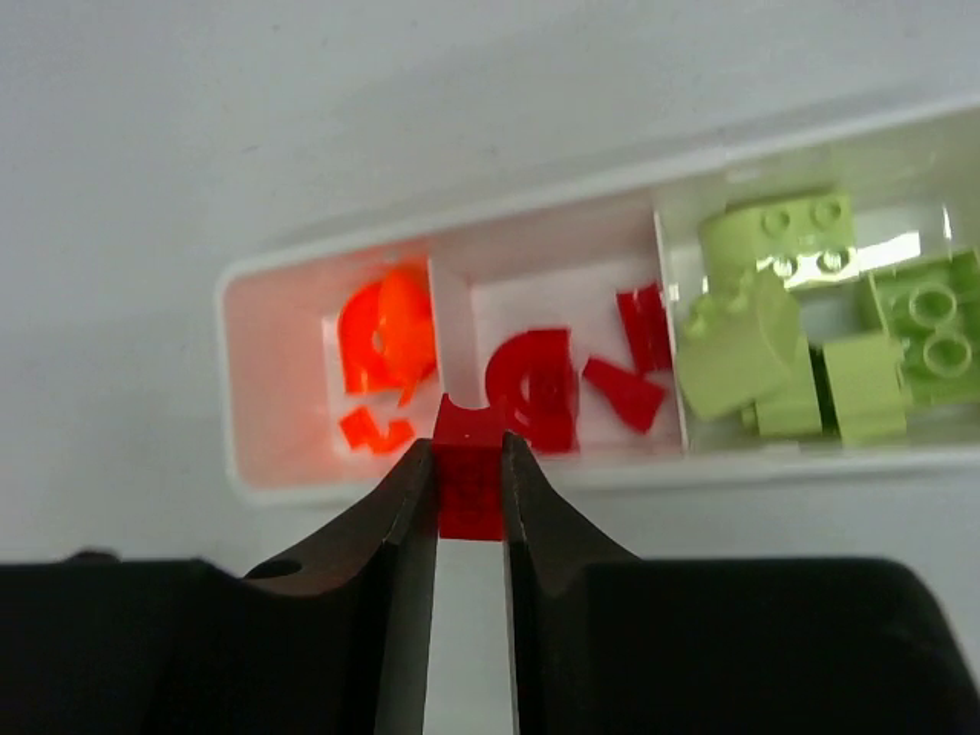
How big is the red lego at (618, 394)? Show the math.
Physical size ≈ 3.1 cm
Endpoints: (582, 376), (656, 413)
Size in pixels = √((656 − 582)² + (413 − 376)²) = 83 px
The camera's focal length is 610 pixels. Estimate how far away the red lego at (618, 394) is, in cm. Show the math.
Depth = focal length × physical size / size in pixels = 610 × 3.1 / 83 = 22.8 cm
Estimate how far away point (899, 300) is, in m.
0.196
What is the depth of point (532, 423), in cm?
23.7
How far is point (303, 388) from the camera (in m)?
0.280
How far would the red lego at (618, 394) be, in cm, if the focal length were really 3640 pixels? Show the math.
Depth = focal length × physical size / size in pixels = 3640 × 3.1 / 83 = 136.0 cm
